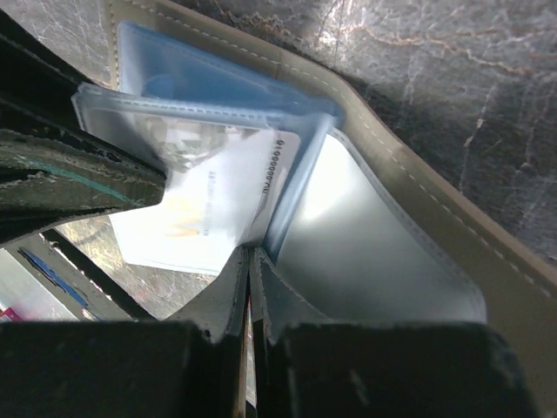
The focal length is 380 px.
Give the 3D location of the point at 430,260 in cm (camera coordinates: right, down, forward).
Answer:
(4.1, 1.4, 10.5)

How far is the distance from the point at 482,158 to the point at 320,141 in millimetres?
40

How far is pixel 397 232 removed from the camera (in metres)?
0.107

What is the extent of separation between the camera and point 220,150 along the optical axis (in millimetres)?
108

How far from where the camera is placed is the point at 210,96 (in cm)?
10.9

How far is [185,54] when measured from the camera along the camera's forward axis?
10.7cm

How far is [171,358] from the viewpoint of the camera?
0.101 feet

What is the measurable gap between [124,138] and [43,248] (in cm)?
29.1

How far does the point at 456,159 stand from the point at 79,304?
1.210ft

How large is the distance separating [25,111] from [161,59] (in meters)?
0.047

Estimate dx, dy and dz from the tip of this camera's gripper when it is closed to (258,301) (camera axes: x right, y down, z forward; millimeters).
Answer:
(6, 4, -60)

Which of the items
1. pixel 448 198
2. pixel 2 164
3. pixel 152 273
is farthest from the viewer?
pixel 152 273

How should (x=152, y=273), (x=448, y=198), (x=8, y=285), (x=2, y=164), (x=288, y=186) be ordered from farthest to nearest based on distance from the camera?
(x=8, y=285) → (x=152, y=273) → (x=288, y=186) → (x=448, y=198) → (x=2, y=164)

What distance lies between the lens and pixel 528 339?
10.2 centimetres

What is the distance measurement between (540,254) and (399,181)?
0.038m

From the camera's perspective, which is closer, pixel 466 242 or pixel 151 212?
pixel 466 242

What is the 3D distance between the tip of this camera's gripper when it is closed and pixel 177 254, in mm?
31

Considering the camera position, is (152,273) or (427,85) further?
(152,273)

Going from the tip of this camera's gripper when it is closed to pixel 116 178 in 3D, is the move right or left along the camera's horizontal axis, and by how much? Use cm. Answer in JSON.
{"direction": "left", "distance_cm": 3.1}

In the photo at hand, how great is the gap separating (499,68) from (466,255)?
4.5 centimetres

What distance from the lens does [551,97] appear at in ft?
0.255

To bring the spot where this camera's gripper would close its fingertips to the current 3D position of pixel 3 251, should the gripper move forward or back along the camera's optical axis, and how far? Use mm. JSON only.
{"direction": "forward", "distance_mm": 277}

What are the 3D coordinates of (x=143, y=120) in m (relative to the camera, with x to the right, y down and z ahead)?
(-0.037, -0.024, 0.099)

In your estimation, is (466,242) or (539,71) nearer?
(539,71)

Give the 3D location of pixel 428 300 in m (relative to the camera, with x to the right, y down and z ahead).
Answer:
(0.043, 0.026, 0.110)

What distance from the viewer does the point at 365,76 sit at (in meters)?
0.094

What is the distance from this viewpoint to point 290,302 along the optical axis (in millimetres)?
89
